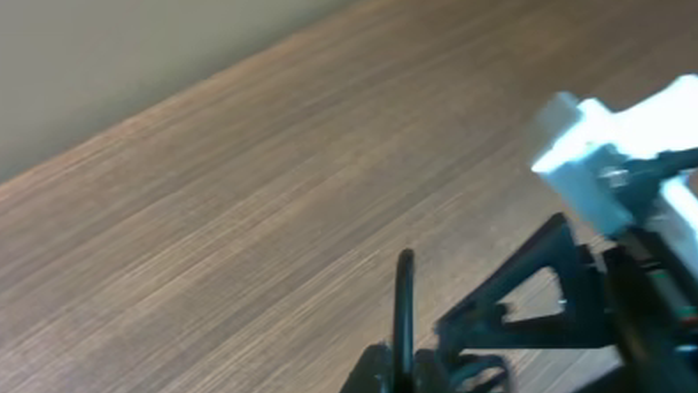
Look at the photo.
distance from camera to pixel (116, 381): 40.8 centimetres
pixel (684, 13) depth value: 61.0 centimetres
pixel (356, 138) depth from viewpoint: 51.7 centimetres
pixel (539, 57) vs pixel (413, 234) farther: Pixel (539, 57)
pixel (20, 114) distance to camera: 48.1 centimetres
